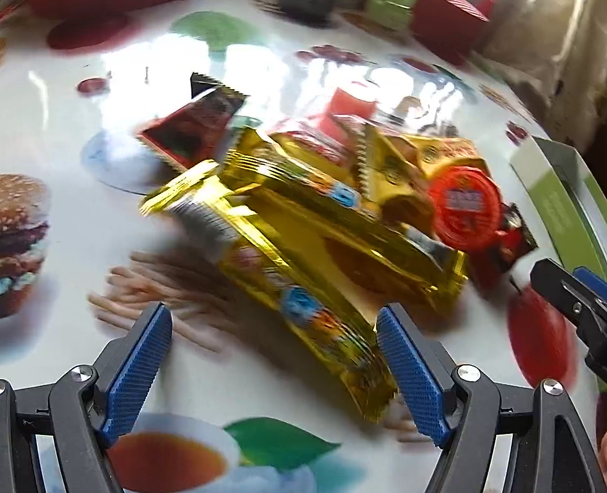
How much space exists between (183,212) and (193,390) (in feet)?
0.232

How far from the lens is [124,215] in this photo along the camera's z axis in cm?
13.3

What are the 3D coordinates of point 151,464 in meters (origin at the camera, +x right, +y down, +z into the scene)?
(-0.053, 0.083, 0.091)

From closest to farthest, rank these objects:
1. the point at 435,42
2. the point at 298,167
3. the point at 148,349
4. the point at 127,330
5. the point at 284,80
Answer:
1. the point at 148,349
2. the point at 127,330
3. the point at 298,167
4. the point at 284,80
5. the point at 435,42

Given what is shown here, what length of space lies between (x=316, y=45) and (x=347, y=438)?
303mm

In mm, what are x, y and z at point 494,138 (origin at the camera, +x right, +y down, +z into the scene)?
(200, -105, 279)

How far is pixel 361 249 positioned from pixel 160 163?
0.109m

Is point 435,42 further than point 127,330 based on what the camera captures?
Yes

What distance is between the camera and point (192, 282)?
0.130 m

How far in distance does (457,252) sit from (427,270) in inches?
1.03

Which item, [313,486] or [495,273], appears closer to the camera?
[313,486]

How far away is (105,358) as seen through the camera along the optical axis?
0.244 feet

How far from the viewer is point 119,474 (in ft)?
0.276

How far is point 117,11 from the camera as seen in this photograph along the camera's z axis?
21.7 cm

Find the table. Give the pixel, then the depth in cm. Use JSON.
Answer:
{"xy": [26, 122], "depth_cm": 13.5}

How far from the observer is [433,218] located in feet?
0.568

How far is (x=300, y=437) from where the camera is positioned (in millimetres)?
113

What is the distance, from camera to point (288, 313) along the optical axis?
11.6cm
